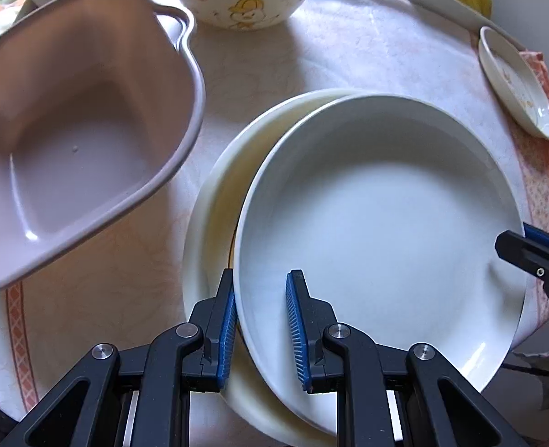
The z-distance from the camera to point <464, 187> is 15 cm.
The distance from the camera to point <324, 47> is 19 cm.
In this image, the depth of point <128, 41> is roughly 12 cm.
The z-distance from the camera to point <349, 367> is 6 cm.
